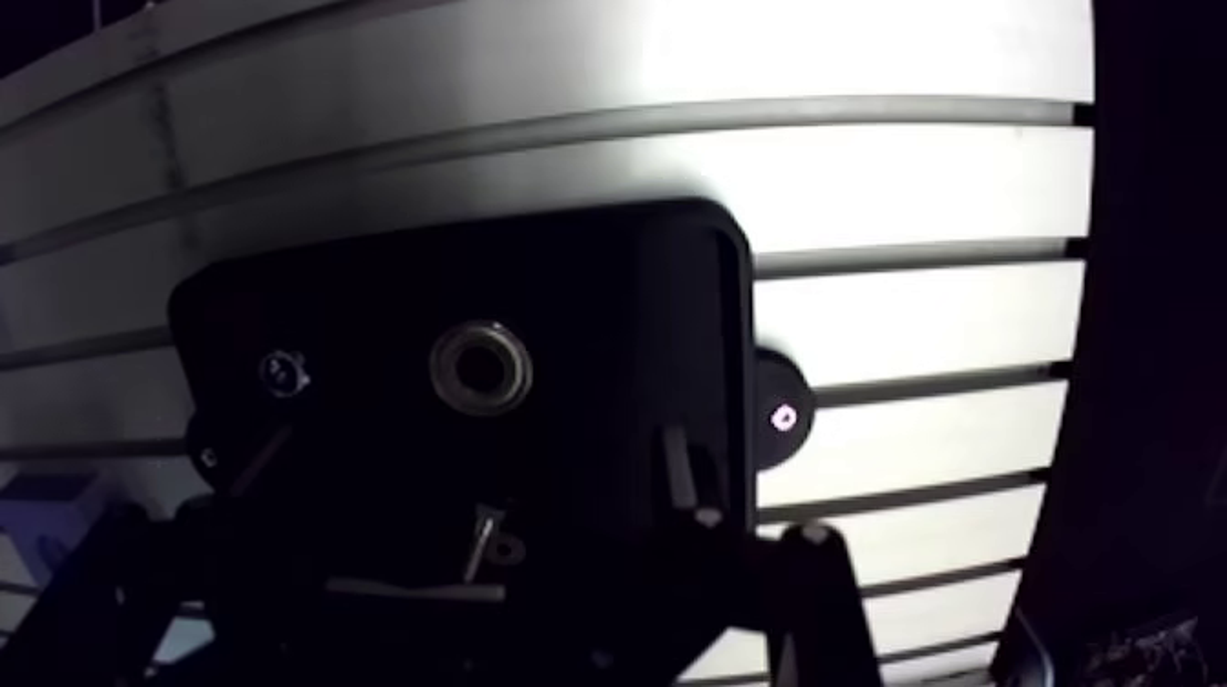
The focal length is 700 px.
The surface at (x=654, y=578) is 132 mm above the table.
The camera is 215 mm above the table.
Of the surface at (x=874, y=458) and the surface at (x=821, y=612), the surface at (x=821, y=612) is higher.
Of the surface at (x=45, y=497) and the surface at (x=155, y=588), the surface at (x=45, y=497) is lower.
